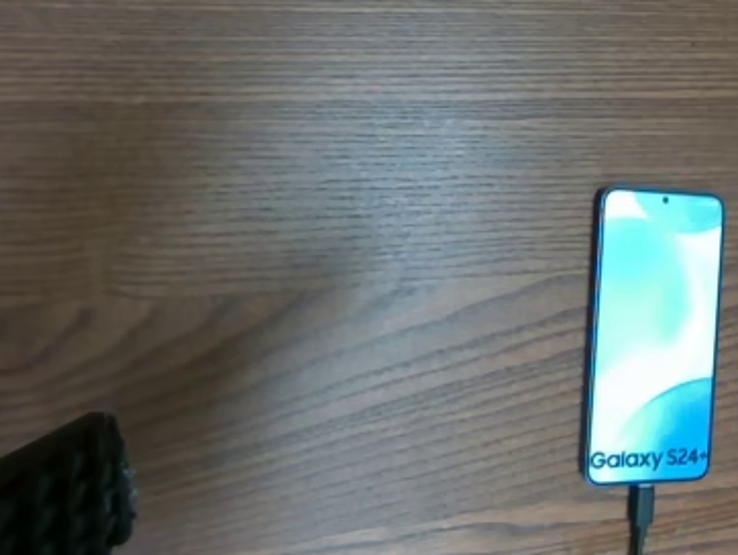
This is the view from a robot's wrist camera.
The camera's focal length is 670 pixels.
How far does the phone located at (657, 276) sit from the gripper fingertips in centimeters? A rough figure will do. Leave out the unit.
28

